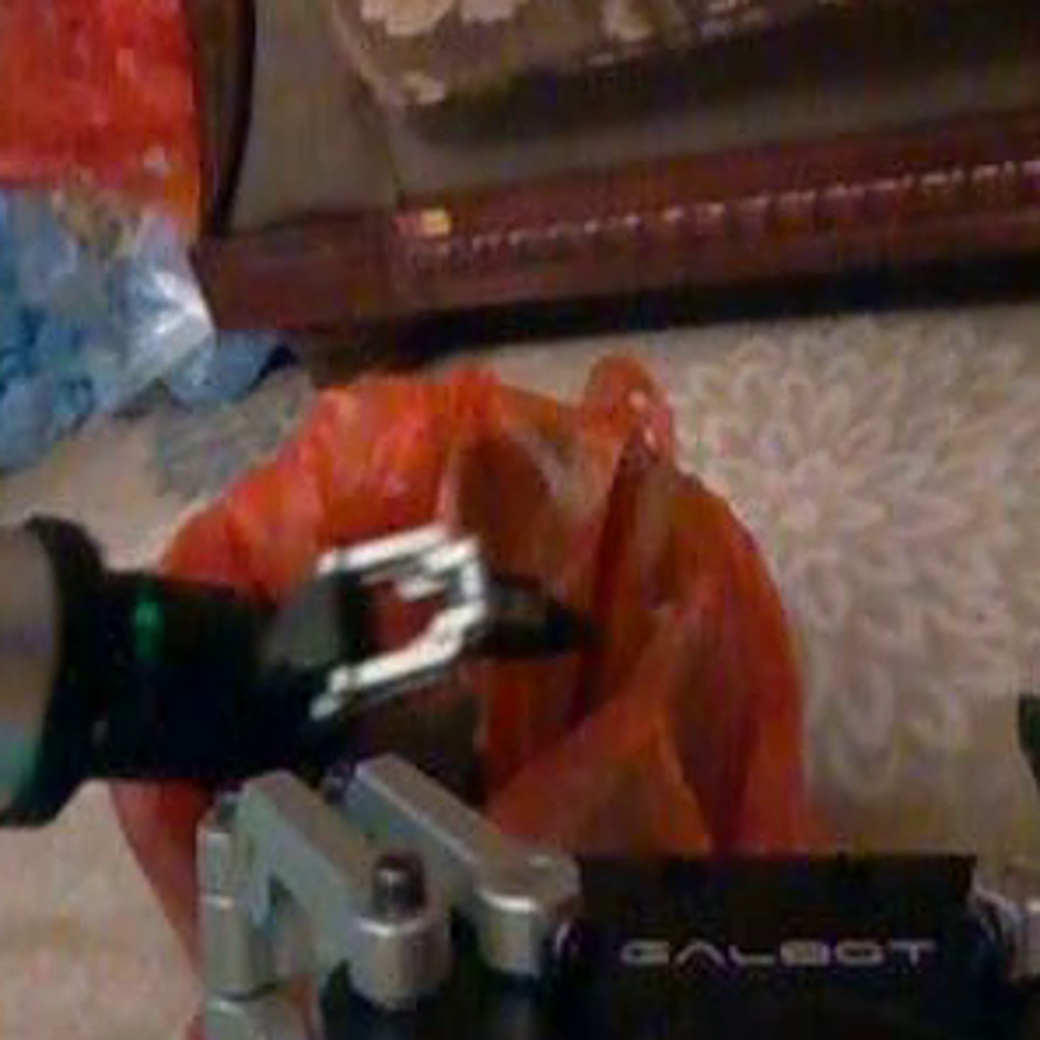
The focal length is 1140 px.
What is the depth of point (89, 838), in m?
0.838
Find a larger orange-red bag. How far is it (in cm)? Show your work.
Location: (453, 453)
Edge pixels: (315, 403), (799, 767)
Apparent span = sqrt((799 - 315)**2 + (767 - 403)**2) = 606 px
True span ~ 24.8 cm
Depth = focal length * true span / apparent span = 1140 * 24.8 / 606 = 46.7 cm
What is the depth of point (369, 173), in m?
1.085
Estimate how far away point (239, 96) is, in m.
1.090
